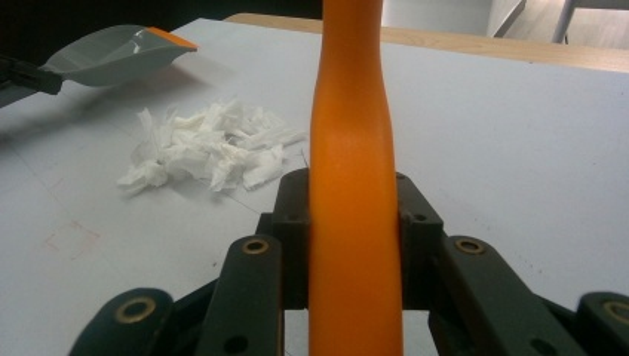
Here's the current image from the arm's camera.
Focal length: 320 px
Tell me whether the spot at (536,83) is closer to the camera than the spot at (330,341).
no
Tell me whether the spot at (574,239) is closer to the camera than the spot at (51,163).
yes
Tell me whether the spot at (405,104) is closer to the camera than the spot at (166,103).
yes
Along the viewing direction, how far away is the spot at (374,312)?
7.0 cm
